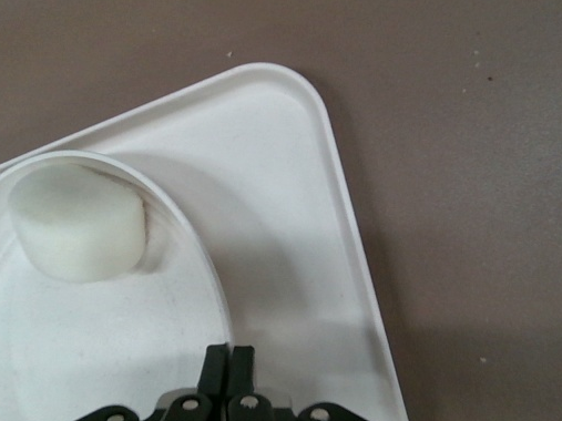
Which of the two, the spot located at (78, 223) or the point at (227, 122), is further from the camera?
The point at (227, 122)
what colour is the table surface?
The table surface is brown.
Tell me how far into the scene the point at (551, 105) sits, measured from the camera. (in centimetres) No need to be exact.
About 17 centimeters
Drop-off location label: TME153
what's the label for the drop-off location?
The drop-off location label is TME153.
What's the camera depth reading for the point at (356, 268)? (in centimetres) No need to be exact.
About 18 centimeters
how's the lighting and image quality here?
Dim, slightly soft and grainy, with soft shadows
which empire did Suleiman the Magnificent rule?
Suleiman the Magnificent ruled the Ottoman Empire.
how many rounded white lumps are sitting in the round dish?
There is one.
What distance is the tray located at (289, 199) from the camera at? (in centimetres) No need to be exact.
About 19 centimeters
